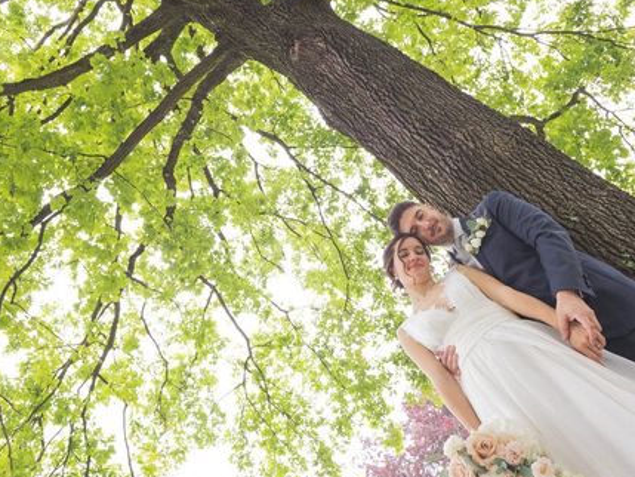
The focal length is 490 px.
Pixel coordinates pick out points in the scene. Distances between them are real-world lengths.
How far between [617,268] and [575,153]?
3.19 metres

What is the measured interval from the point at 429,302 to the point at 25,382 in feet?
15.6

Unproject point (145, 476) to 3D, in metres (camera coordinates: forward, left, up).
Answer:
(5.81, 2.02, -2.76)

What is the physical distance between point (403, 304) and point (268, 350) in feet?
5.93

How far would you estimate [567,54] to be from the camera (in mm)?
5233

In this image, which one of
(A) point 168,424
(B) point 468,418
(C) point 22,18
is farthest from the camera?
(A) point 168,424

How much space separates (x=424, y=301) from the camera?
2.70 meters

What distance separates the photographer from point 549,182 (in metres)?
2.45

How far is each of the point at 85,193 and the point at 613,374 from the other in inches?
132

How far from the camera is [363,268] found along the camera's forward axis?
21.0ft

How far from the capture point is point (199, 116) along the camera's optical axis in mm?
4924

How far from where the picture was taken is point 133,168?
189 inches

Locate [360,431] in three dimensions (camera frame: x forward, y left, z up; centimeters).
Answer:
(656, -53, -246)

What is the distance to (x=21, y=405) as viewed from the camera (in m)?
5.13

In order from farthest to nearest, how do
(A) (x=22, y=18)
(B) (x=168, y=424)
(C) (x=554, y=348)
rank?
1. (B) (x=168, y=424)
2. (A) (x=22, y=18)
3. (C) (x=554, y=348)

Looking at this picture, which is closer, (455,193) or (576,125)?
(455,193)

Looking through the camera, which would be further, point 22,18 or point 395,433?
point 395,433

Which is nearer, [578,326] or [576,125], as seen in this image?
[578,326]

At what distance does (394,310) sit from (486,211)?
13.4 ft

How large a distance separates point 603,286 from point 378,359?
4.43m

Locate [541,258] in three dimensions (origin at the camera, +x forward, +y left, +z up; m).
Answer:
(2.04, -0.88, -0.07)

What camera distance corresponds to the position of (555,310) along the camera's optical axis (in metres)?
2.01

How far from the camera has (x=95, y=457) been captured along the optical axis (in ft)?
16.0
